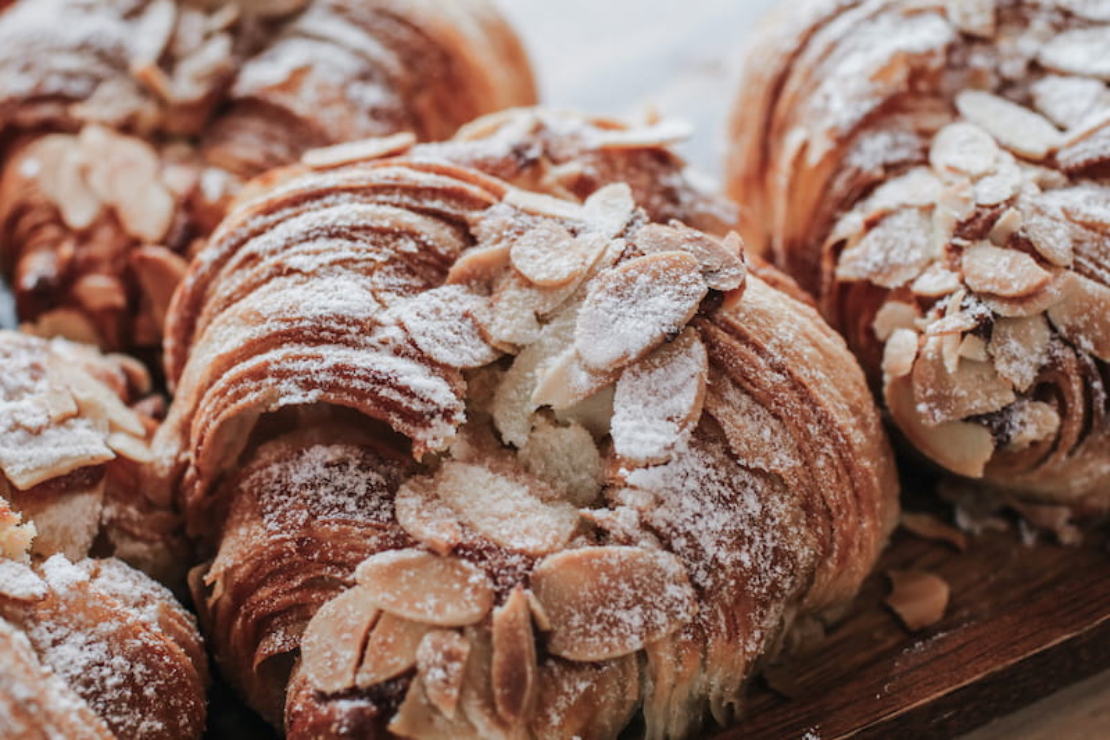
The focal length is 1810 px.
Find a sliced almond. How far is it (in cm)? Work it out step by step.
Pixel: (504, 508)
Opposite edges: (433, 476), (569, 539)
Apparent size = sqrt((569 - 433)**2 + (539 - 476)**2) = 150 px
Physical size ~ 2.0 cm
Depth = focal length * physical size / apparent size = 1810 * 2.0 / 150 = 24.1 cm
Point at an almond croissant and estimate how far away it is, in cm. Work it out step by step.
Pixel: (505, 444)
Opposite edges: (167, 372), (888, 528)
Apparent size = sqrt((888 - 167)**2 + (528 - 372)**2) = 738 px
Physical size ~ 10.1 cm
Depth = focal length * physical size / apparent size = 1810 * 10.1 / 738 = 24.8 cm
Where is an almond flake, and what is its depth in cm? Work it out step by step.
Pixel: (611, 600)
Opposite edges: (543, 606), (693, 593)
Apparent size = sqrt((693 - 543)**2 + (606 - 593)**2) = 151 px
Physical size ~ 1.9 cm
Depth = focal length * physical size / apparent size = 1810 * 1.9 / 151 = 22.8 cm
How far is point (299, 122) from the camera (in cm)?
32.2
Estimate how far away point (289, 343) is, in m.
0.25
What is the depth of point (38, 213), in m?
0.32
